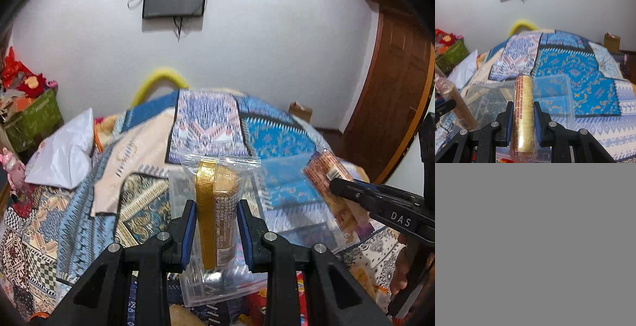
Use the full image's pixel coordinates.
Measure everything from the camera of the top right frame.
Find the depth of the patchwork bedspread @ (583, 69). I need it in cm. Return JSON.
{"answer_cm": 29.6}

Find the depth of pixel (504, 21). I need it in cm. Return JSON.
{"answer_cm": 108.3}

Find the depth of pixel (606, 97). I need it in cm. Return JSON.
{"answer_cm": 21.8}

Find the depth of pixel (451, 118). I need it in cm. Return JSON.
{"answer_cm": 30.1}

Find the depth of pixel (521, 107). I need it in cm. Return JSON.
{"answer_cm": 10.3}

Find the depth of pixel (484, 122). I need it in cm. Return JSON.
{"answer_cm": 25.0}

